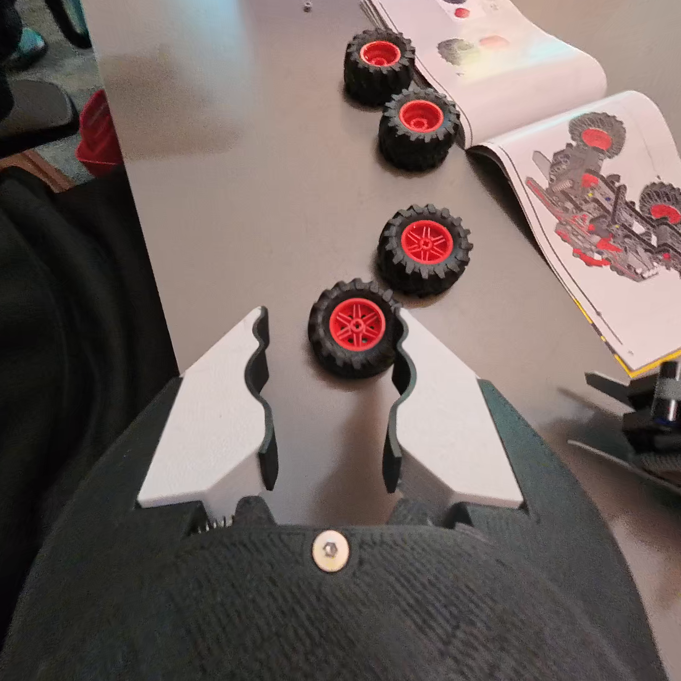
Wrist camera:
Seen from the camera, which is farther off, the spot at (x=663, y=408) or the spot at (x=620, y=470)?
The spot at (x=620, y=470)
Does the spot at (x=60, y=54) or the spot at (x=40, y=200) sit farther from the camera?
The spot at (x=60, y=54)
What's the straight distance from the spot at (x=40, y=200) over to the spot at (x=431, y=205)?
0.319 m
Say which is more distant from the camera: the spot at (x=387, y=142) or the spot at (x=498, y=29).
The spot at (x=498, y=29)
From where this photo was taken, how far away is the spot at (x=431, y=205)?
0.191 m
How much distance lies between the spot at (x=663, y=408) and the spot at (x=620, y=470), point to point?
0.079 m
Using depth, how far is the spot at (x=60, y=54) from the spot at (x=498, y=29)?
2.039 m
